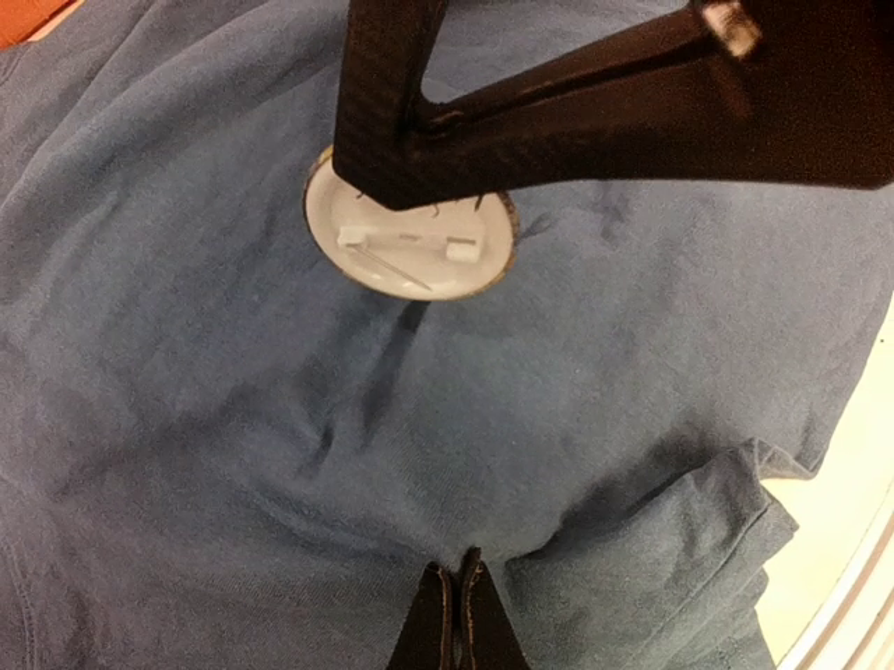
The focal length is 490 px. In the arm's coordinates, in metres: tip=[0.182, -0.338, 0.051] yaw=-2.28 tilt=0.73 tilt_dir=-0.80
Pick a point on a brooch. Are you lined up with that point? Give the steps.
Brooch: at (414, 244)
Spot straight below the gripper: (444, 552)
Error right in the image ≈ -0.008 m
Error up in the image ≈ 0.066 m
Image right, in the arm's axes = (cos(yaw), sin(yaw)) = (cos(-2.28), sin(-2.28)) = (-0.651, -0.759)
Image up, in the arm's axes = (-sin(yaw), cos(yaw)) = (0.759, -0.651)
Move = error right × image right + error up × image up = -0.008 × (-0.651, -0.759) + 0.066 × (0.759, -0.651) = (0.055, -0.037) m
New position = tip + move = (0.182, -0.338) + (0.055, -0.037) = (0.237, -0.375) m
Distance to move = √(0.055² + (-0.037)²) = 0.066 m
Lined up (within 0.02 m)? 0.066 ≥ 0.02, so no
